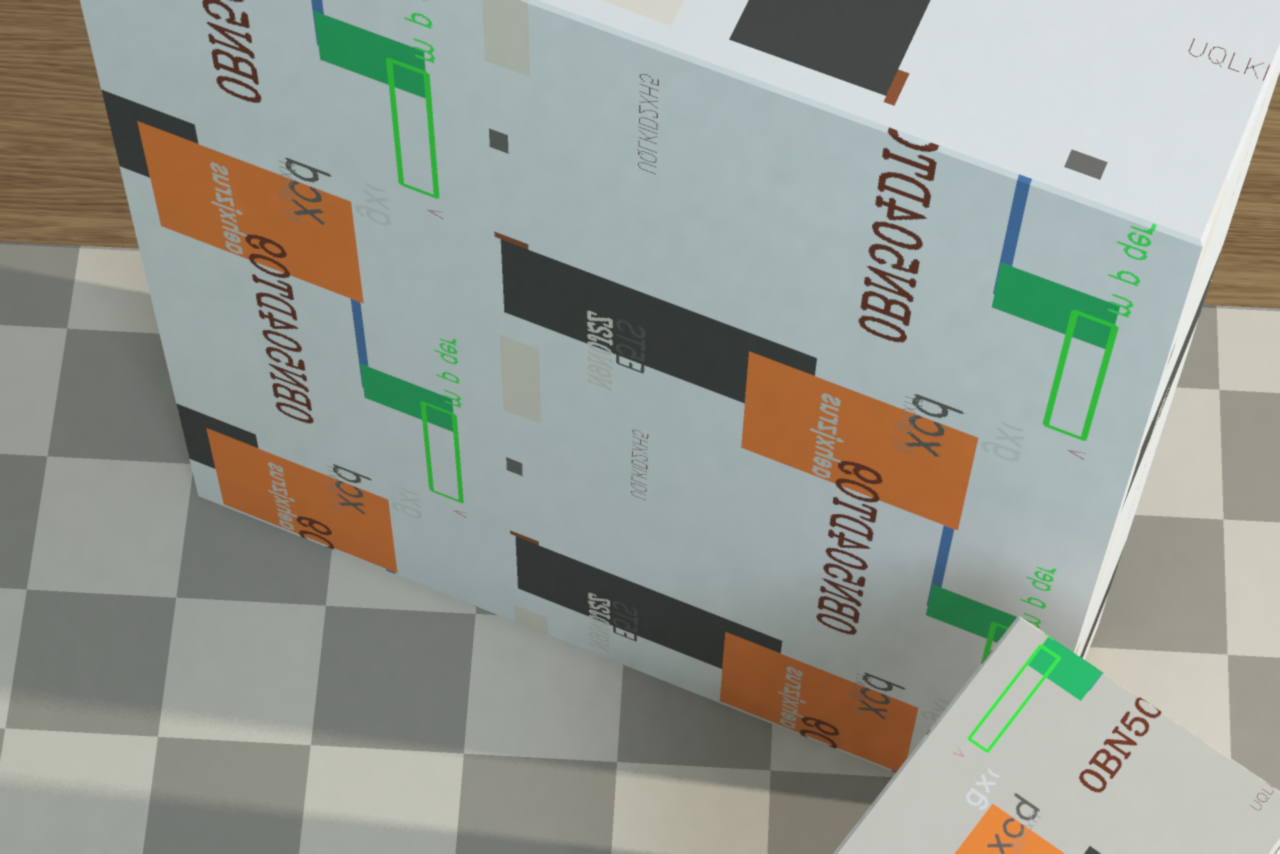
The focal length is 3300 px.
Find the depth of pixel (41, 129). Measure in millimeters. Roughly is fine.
1760
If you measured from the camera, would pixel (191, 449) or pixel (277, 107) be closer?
pixel (277, 107)
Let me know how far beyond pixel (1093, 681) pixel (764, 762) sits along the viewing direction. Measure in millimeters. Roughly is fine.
163
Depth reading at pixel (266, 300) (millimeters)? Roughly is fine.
736
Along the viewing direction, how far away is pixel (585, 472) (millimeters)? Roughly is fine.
744
